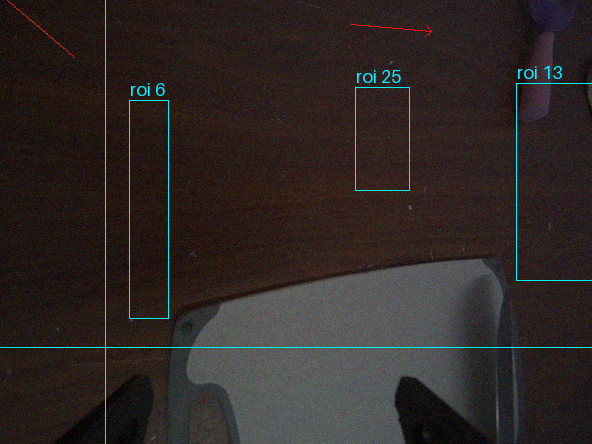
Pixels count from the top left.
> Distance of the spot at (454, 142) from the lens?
0.281 meters
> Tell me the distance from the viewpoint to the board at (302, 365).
0.186 meters
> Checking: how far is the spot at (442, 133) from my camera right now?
0.276 meters
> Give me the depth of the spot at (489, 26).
0.326 meters
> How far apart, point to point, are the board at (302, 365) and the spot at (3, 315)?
0.189 meters
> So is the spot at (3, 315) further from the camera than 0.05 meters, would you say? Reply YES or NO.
YES
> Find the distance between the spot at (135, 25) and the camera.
0.169 meters
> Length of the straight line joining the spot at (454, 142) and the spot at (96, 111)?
0.319 meters
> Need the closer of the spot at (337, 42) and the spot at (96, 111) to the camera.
the spot at (96, 111)
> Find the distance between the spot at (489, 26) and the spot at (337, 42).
0.215 meters
